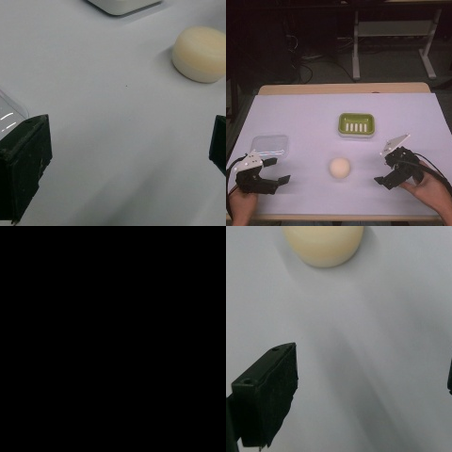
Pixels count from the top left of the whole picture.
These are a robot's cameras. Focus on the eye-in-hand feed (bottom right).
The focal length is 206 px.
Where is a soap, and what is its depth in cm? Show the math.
Position in the image: (323, 243)
Edges: (291, 247), (358, 247)
Span in the image = 358 - 291 = 67 px
Real span: about 5.4 cm
Distance = focal length * real span / span in the image = 206 * 5.4 / 67 = 16.6 cm
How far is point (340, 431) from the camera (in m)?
0.151
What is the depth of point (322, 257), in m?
0.163
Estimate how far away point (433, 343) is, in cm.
16.4
